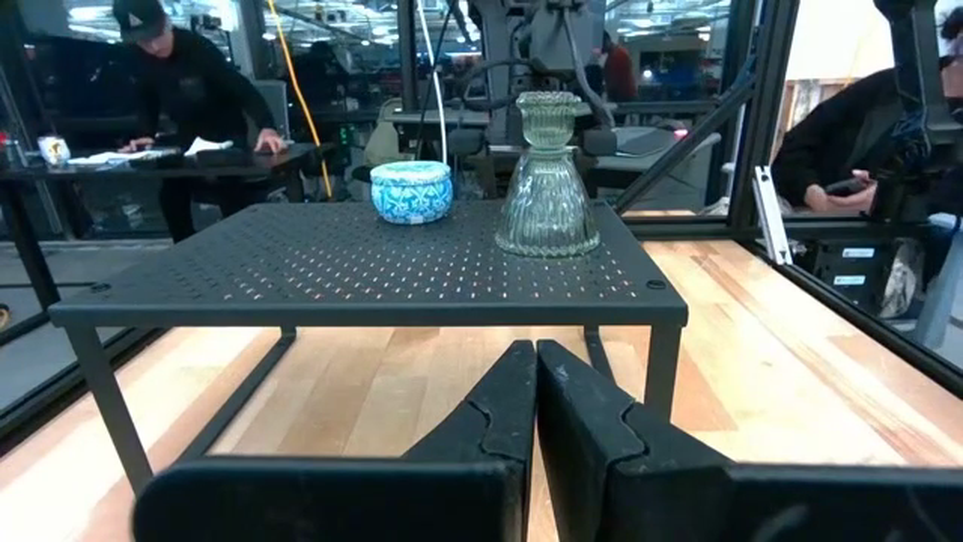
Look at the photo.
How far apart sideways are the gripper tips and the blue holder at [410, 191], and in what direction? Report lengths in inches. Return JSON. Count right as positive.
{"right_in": -2.7}
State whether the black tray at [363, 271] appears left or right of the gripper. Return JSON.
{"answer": "left"}
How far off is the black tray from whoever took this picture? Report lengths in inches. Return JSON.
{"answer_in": 11.4}
